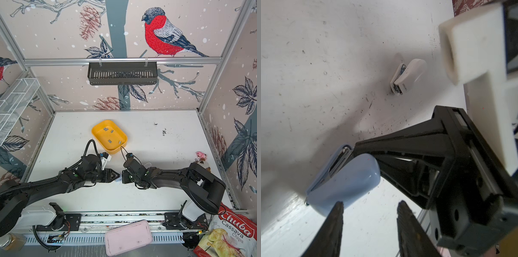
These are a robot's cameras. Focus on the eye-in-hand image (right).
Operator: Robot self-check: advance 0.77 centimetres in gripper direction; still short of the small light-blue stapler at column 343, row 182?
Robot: yes
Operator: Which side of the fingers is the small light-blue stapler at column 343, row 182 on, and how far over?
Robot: Roughly 1.9 centimetres to the left.
